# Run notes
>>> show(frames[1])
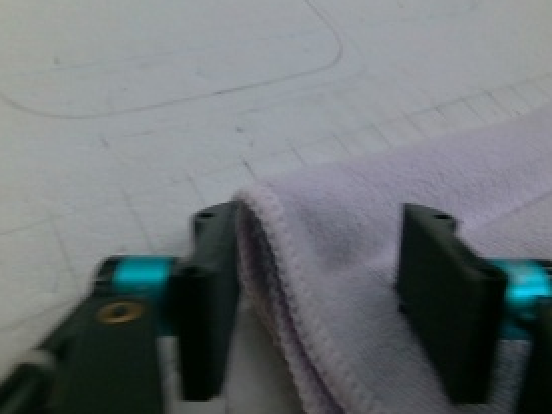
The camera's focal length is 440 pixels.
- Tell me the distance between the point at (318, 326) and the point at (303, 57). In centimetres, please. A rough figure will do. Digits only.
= 13
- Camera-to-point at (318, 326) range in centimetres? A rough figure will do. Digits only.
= 9
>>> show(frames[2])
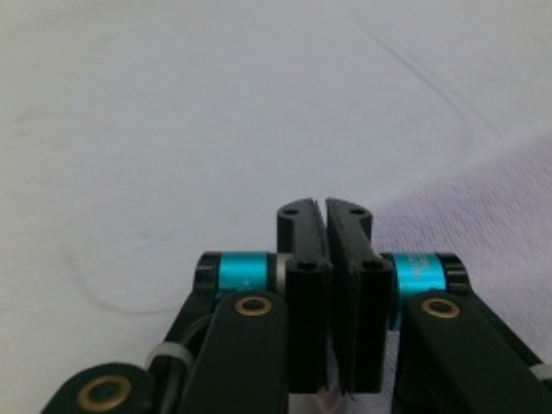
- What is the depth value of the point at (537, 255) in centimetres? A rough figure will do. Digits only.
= 13
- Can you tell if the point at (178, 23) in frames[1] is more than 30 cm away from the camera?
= no
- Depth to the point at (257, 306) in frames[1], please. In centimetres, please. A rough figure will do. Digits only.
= 9
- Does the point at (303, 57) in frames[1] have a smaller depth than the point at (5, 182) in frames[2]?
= no
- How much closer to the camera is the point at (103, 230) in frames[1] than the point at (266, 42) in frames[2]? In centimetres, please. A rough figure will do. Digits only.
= 8
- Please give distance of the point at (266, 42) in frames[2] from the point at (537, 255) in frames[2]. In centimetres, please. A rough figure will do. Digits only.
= 14
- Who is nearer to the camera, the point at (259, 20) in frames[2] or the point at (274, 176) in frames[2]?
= point at (274, 176) in frames[2]
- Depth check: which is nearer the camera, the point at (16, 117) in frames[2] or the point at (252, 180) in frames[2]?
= point at (252, 180) in frames[2]
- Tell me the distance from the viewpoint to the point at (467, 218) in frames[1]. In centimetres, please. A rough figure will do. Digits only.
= 15
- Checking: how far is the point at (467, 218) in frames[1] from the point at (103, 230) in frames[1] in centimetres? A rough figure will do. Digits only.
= 12
